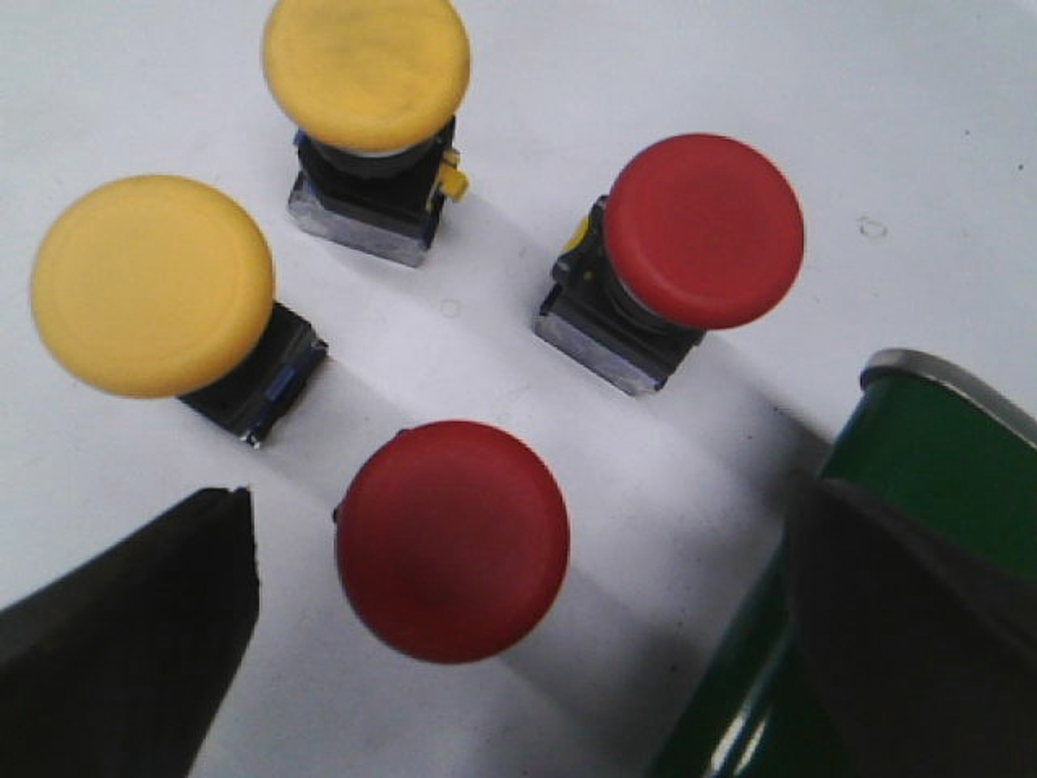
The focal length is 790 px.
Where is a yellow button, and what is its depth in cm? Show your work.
Pixel: (153, 276)
Opposite edges: (152, 175), (152, 396)
Size in pixels = 396 - 175 = 221 px
Real size: about 3.8 cm
Depth = focal length * real size / size in pixels = 790 * 3.8 / 221 = 13.6 cm
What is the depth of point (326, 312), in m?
0.210
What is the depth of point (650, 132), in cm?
23.5
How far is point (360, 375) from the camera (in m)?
0.207
